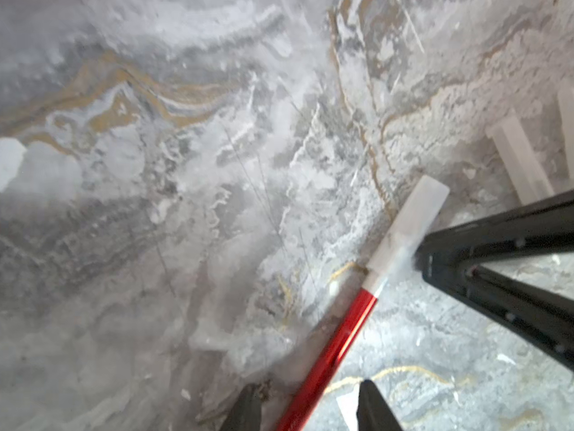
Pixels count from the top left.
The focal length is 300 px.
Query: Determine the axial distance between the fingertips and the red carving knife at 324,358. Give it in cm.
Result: 1.5
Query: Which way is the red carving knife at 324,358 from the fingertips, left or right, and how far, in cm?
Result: 0.5 to the right
